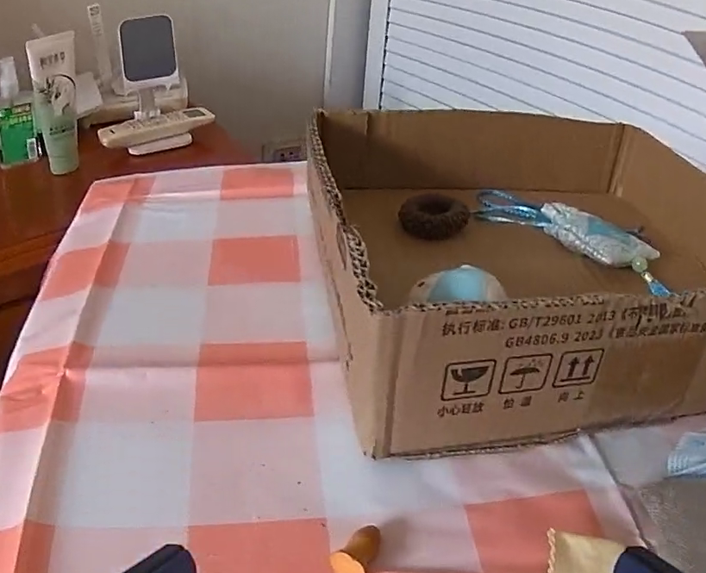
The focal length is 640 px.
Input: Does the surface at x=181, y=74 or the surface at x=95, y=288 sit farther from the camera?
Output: surface at x=181, y=74
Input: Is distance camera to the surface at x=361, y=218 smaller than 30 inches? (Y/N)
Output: Y
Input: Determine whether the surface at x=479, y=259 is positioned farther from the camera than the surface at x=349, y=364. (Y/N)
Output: Y
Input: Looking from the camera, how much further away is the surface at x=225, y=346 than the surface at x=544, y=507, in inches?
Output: 3.2
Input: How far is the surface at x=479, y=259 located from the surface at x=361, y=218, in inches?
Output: 3.4
